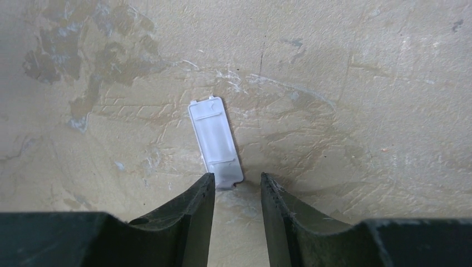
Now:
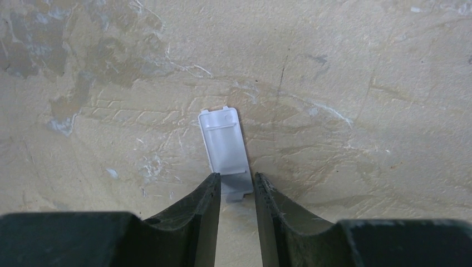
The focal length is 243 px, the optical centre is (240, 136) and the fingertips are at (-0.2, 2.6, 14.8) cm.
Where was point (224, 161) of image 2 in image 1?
[214, 150]
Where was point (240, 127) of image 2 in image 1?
[226, 115]
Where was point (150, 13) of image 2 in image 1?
[143, 17]
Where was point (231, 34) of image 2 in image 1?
[212, 27]
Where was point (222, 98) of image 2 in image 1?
[209, 88]
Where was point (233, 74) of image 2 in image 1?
[217, 65]
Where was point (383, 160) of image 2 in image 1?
[372, 143]
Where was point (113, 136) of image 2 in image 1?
[119, 131]
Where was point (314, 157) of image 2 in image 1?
[300, 143]
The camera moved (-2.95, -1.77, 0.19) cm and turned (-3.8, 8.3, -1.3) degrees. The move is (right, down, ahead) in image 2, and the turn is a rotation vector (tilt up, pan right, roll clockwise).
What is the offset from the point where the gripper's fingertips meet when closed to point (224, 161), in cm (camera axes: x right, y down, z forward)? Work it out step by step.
In image 1: (214, 150)
Lens distortion: small
Corrected for the turn = (214, 150) rotated by (3.8, -8.3, 1.3) degrees = (177, 133)
Parallax in x = 177 − 224 = -47 px
Pixels from centre = 177 − 240 = -63 px
Depth = (focal length × move right − pixels from centre × move ahead) / parallax = (243 × (-2.95) − (-63) × 0.19) / (-47) = (-716.85 − (-11.97)) / (-47) = -704.88 / (-47) = 15.0 cm
Right of the camera = (x − centre x) × depth / focal length = (224 − 240) × 15.0 / 243 = -1.0 cm
Down from the camera = (y − centre y) × depth / focal length = (161 − 136) × 15.0 / 243 = 1.5 cm
From the fingertips = (right, down, depth) − fingertips = (-1.0, 1.5, 15.0) − (-0.2, 2.6, 14.8) = (-0.8, -1.1, 0.2) cm
Would closing now pinch that exact spot? maybe
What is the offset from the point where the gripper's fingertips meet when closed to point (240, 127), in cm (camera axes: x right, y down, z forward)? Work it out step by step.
In image 1: (226, 115)
Lens distortion: small
Corrected for the turn = (226, 115) rotated by (3.8, -8.3, 1.3) degrees = (191, 97)
Parallax in x = 191 − 240 = -49 px
Pixels from centre = 191 − 240 = -49 px
Depth = (focal length × move right − pixels from centre × move ahead) / parallax = (243 × (-2.95) − (-49) × 0.19) / (-49) = (-716.85 − (-9.31)) / (-49) = -707.54 / (-49) = 14.4 cm
Right of the camera = (x − centre x) × depth / focal length = (240 − 240) × 14.4 / 243 = 0.0 cm
Down from the camera = (y − centre y) × depth / focal length = (127 − 136) × 14.4 / 243 = -0.5 cm
From the fingertips = (right, down, depth) − fingertips = (0.0, -0.5, 14.4) − (-0.2, 2.6, 14.8) = (0.2, -3.1, -0.4) cm
Would closing now pinch that exact spot? no
